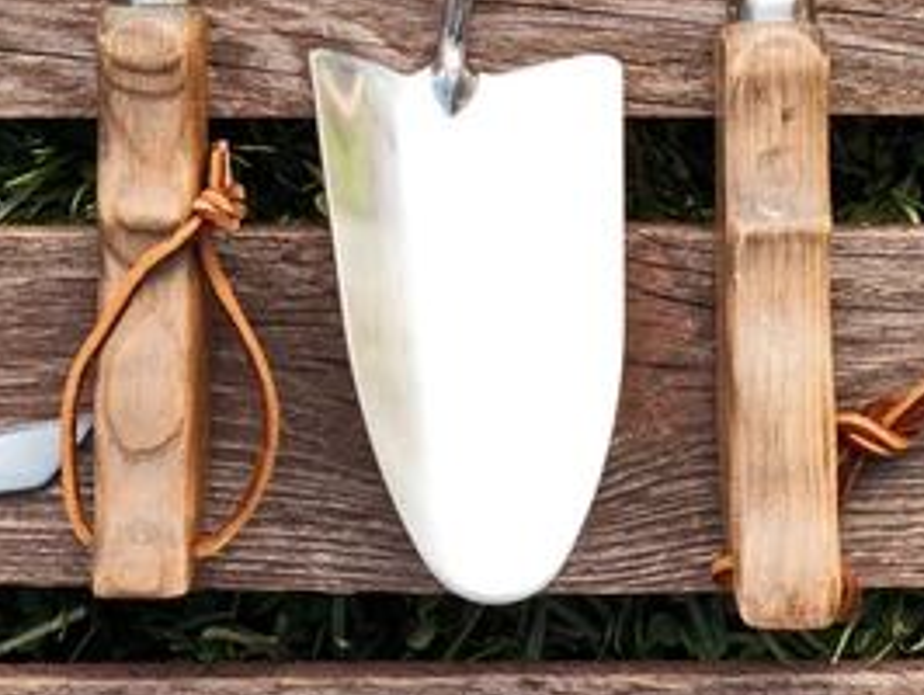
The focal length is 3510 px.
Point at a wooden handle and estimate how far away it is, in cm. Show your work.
Location: (776, 324)
Edges: (769, 26), (783, 623)
Size in the image = sqrt((783 - 769)^2 + (623 - 26)^2) = 597 px
True size ≈ 13.5 cm
Depth = focal length * true size / size in the image = 3510 * 13.5 / 597 = 79.4 cm
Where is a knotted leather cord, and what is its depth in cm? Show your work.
Location: (203, 238)
Edges: (192, 554), (220, 140)
Size in the image = sqrt((220 - 192)^2 + (554 - 140)^2) = 415 px
True size ≈ 9.3 cm
Depth = focal length * true size / size in the image = 3510 * 9.3 / 415 = 78.7 cm
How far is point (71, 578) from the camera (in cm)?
82.2
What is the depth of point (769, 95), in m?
0.799
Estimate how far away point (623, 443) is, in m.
0.827
